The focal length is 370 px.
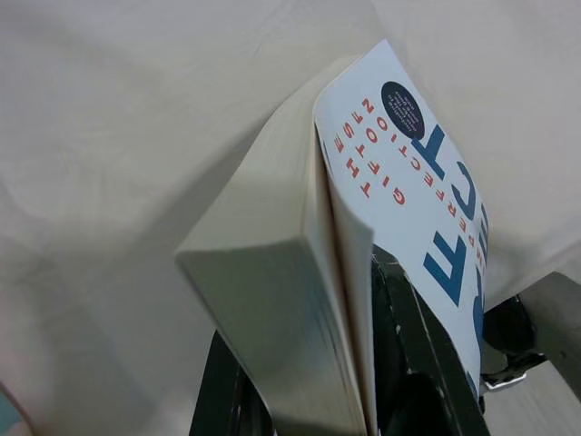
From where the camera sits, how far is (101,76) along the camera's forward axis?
0.749 feet

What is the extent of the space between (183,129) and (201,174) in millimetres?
31

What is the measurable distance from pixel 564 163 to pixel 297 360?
24.5 centimetres

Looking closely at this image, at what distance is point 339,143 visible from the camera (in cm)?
13.4

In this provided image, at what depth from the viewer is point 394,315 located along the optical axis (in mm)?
70

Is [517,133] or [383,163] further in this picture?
[517,133]

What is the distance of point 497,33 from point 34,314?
0.335 metres

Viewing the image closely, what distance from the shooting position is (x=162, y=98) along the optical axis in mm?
226

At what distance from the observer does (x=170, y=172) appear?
0.222m

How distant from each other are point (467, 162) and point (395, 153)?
0.086 m

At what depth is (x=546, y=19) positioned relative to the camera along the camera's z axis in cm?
23.5

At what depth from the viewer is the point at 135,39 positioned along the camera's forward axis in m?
0.229

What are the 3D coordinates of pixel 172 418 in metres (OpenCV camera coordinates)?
(-0.072, 0.117, 0.212)

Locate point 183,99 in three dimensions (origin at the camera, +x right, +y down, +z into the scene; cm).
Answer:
(-6.9, -7.3, 22.5)

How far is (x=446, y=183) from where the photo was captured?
0.602 feet

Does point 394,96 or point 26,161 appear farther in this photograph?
point 26,161

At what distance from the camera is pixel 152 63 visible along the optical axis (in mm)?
228

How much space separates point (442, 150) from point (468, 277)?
0.075m

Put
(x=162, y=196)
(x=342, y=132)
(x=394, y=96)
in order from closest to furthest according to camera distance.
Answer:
1. (x=342, y=132)
2. (x=394, y=96)
3. (x=162, y=196)

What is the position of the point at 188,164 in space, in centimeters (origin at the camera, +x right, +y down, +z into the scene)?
(-6.4, -3.2, 22.2)

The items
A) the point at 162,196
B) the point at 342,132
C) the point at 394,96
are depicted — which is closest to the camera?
the point at 342,132

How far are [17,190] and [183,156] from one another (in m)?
0.106

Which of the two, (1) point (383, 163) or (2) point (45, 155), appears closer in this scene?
(1) point (383, 163)
